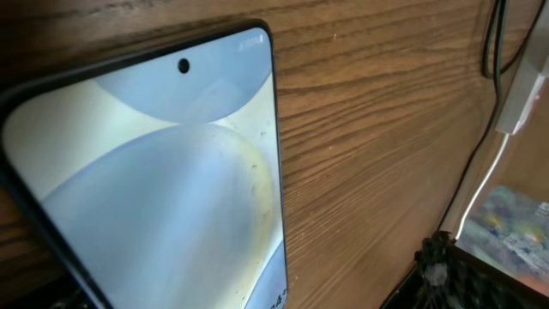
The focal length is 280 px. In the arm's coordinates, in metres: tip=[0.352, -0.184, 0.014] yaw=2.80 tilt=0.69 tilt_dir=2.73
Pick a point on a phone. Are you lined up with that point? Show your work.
Phone: pixel (140, 160)
Going straight down, the gripper lands at: (234, 216)
Offset right in the image ≈ -0.029 m
Offset up in the image ≈ 0.036 m
Image right, in the arm's axes = (cos(yaw), sin(yaw)) = (cos(2.80), sin(2.80)) = (-0.942, 0.335)
Image up, in the arm's axes = (-sin(yaw), cos(yaw)) = (-0.335, -0.942)
Move = offset right * image right + offset up * image up = -0.029 * (-0.942, 0.335) + 0.036 * (-0.335, -0.942) = (0.015, -0.044) m
Target = tip + move = (0.352, -0.184) + (0.015, -0.044) = (0.367, -0.228) m
Length of the move = sqrt(0.015^2 + (-0.044)^2) = 0.046 m
Lined up (within 0.02 m)? 0.046 >= 0.02, so no
